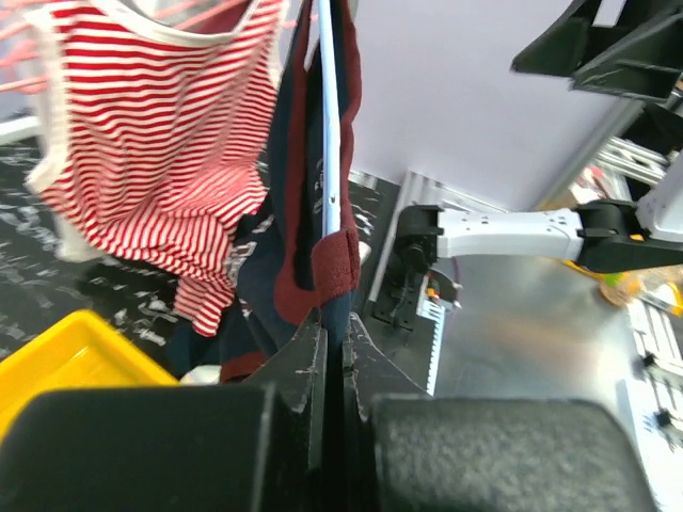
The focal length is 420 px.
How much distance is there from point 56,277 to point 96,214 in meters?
0.229

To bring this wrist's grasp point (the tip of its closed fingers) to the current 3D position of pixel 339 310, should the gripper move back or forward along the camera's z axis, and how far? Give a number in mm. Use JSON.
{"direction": "back", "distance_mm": 27}

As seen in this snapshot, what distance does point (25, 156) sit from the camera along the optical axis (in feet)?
2.352

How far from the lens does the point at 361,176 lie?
0.921 metres

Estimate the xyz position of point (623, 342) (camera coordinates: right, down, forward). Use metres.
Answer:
(0.522, 0.154, 0.765)

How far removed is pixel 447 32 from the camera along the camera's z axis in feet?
2.378

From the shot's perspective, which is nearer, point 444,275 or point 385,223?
point 444,275

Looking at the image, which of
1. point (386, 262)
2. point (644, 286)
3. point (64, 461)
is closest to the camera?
point (64, 461)

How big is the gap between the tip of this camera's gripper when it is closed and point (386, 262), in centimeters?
58.8

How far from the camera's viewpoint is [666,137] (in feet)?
4.262

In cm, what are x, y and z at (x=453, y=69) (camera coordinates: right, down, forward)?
(20.4, -35.3, 76.8)

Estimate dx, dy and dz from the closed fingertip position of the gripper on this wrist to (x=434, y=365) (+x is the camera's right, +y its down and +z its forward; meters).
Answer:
(0.142, 0.142, 0.487)

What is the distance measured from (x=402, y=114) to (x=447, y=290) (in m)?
0.380

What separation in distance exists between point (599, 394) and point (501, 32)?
81.8 centimetres

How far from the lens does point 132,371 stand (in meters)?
0.501

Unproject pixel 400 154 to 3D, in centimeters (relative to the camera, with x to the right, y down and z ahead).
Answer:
(12.8, -23.6, 92.6)

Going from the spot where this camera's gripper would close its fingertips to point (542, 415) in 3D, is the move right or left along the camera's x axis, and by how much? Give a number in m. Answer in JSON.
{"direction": "right", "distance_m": 0.018}

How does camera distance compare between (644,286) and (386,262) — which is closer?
(386,262)

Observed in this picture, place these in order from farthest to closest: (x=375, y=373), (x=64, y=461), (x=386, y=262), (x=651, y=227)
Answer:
(x=386, y=262) → (x=651, y=227) → (x=375, y=373) → (x=64, y=461)

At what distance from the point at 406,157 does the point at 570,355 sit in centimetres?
51.5

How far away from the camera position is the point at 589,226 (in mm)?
562

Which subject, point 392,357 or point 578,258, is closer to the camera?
point 392,357

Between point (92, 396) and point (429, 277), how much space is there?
73.8 centimetres

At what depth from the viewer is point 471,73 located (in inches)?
30.00

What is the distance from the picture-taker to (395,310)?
0.676m

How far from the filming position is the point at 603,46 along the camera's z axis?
39.5cm

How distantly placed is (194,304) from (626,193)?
107.0cm
